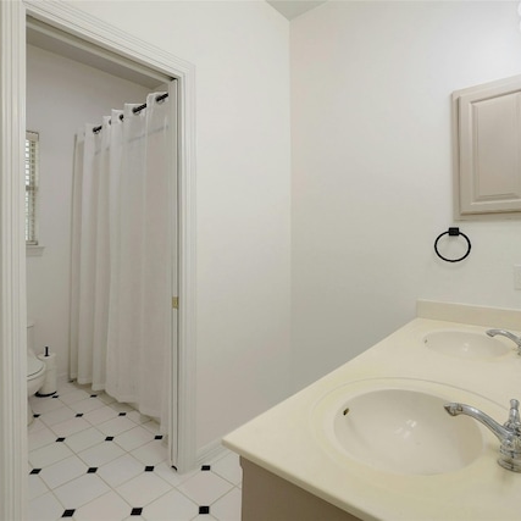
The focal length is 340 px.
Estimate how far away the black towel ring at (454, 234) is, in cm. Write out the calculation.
Opposite edges: (433, 245), (471, 245)
Real size ≈ 19.5 cm
Size in the image = 471 - 433 = 38 px
Depth = focal length * real size / size in the image = 340 * 19.5 / 38 = 174.5 cm
